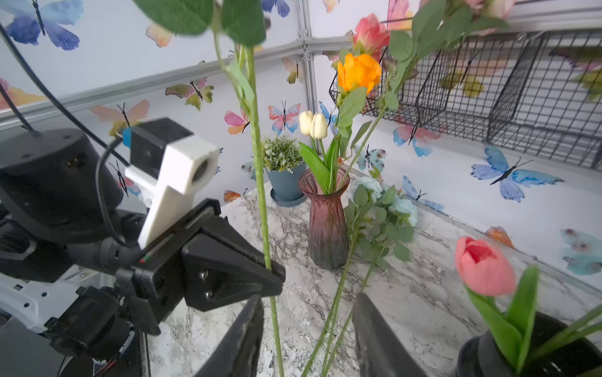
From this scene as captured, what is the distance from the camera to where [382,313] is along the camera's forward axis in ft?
1.355

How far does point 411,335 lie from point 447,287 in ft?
0.425

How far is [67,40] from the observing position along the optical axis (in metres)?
0.447

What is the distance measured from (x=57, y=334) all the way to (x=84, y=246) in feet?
0.952

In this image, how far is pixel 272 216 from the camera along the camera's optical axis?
665mm

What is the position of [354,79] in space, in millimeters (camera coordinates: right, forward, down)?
(86, 351, -168)

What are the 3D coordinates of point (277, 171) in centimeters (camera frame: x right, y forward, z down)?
(-7.3, 61.7, -4.3)

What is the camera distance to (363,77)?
347 millimetres

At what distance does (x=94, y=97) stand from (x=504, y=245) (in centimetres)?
98.4

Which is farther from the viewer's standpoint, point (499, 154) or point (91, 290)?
point (499, 154)

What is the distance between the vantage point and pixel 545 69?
340 mm

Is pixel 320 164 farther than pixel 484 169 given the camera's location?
No

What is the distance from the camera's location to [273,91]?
0.768 meters

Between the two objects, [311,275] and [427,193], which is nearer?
[311,275]

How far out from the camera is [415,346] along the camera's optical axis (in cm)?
36.7

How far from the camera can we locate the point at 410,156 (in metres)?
0.616

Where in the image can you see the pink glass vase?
(326, 225)

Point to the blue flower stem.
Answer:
(261, 170)

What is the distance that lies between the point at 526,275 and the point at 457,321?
253 millimetres
